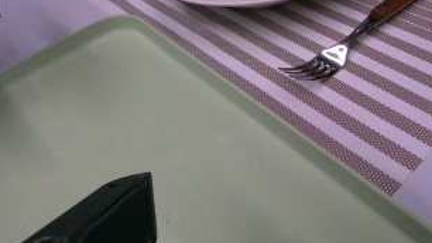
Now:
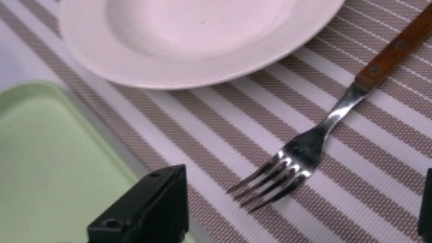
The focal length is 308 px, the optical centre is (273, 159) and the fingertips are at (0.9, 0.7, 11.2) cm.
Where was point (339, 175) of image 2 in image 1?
[360, 73]
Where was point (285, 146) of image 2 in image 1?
[316, 55]
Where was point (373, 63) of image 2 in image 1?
[382, 1]
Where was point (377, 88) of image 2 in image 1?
[386, 22]
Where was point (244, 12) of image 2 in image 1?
out of view
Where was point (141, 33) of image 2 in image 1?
out of view
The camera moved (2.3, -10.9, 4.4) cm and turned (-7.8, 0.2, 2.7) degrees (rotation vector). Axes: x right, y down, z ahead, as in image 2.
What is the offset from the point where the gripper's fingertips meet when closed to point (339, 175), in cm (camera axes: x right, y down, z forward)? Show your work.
Match in image 1: (360, 73)
Lens distortion: small
With the camera's turn undone = (360, 73) rotated by (7.8, -0.2, -2.7) degrees = (358, 22)
Disparity in y = 22 - 175 = -153 px
Pixels from centre = 22 - 159 = -137 px
Depth = (focal length * move down - pixels from centre * move ahead) / disparity = (308 * (-10.9) - (-137) * 4.4) / (-153) = (-3357.2 - (-602.8)) / (-153) = -2754.4 / (-153) = 18.0 cm
Right of the camera = (x - centre x) * depth / focal length = (339 - 273) * 18.0 / 308 = 3.9 cm
Down from the camera = (y - centre y) * depth / focal length = (175 - 159) * 18.0 / 308 = 0.9 cm
From the fingertips = (right, down, depth) - fingertips = (3.9, 0.9, 18.0) - (0.9, 0.7, 11.2) = (3.0, 0.2, 6.8) cm
Between the fingers? no
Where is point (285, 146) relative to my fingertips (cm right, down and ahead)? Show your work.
Match in image 1: (316, 55)
Lens distortion: small
With the camera's turn undone = (316, 55) rotated by (7.8, -0.2, -2.7) degrees = (311, 4)
Disparity in y = 4 - 146 = -142 px
Pixels from centre = 4 - 159 = -155 px
Depth = (focal length * move down - pixels from centre * move ahead) / disparity = (308 * (-10.9) - (-155) * 4.4) / (-142) = (-3357.2 - (-682)) / (-142) = -2675.2 / (-142) = 18.8 cm
Right of the camera = (x - centre x) * depth / focal length = (285 - 273) * 18.8 / 308 = 0.7 cm
Down from the camera = (y - centre y) * depth / focal length = (146 - 159) * 18.8 / 308 = -0.8 cm
From the fingertips = (right, down, depth) - fingertips = (0.7, -0.8, 18.8) - (0.9, 0.7, 11.2) = (-0.2, -1.5, 7.6) cm
Between the fingers? no
